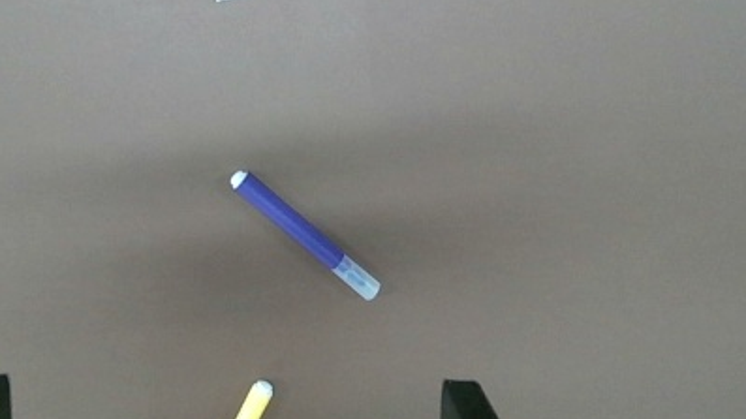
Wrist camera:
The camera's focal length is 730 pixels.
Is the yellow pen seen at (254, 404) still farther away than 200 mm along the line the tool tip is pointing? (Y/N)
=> Y
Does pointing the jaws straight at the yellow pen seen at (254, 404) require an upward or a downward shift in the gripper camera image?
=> Down
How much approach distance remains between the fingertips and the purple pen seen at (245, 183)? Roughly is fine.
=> 349 mm
